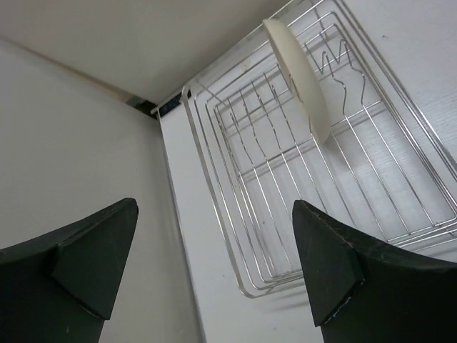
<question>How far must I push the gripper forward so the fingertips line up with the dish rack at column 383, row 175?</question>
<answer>~18.9 centimeters.</answer>
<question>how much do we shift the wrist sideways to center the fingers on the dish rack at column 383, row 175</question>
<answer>24.9 centimeters right.</answer>
